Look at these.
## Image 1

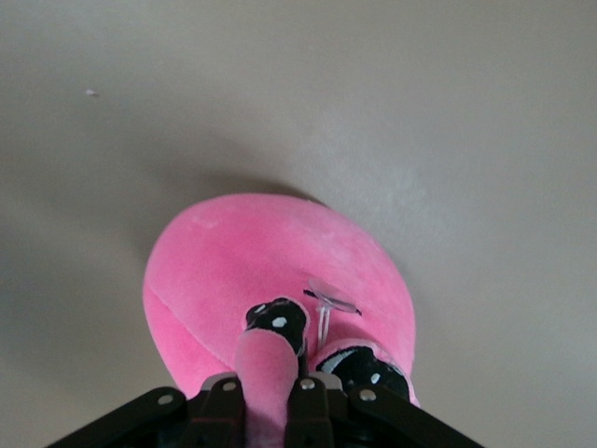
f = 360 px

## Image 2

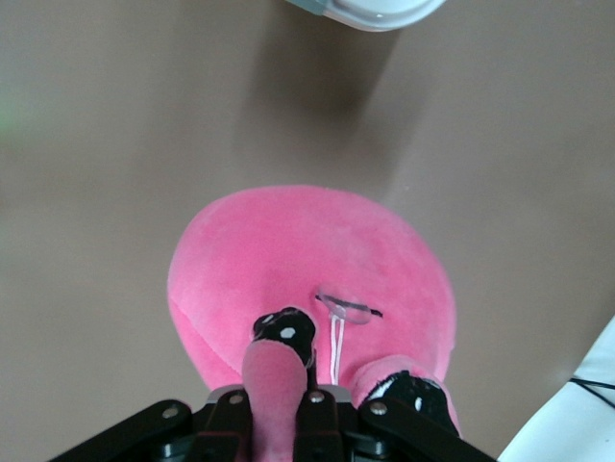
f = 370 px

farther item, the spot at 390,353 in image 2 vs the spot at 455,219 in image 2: The spot at 455,219 in image 2
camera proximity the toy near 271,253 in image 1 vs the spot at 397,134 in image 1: The toy near 271,253 in image 1
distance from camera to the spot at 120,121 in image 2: 20.2 inches
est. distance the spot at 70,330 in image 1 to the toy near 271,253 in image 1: 8.3 inches
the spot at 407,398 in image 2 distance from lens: 5.5 inches
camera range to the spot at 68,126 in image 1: 11.3 inches
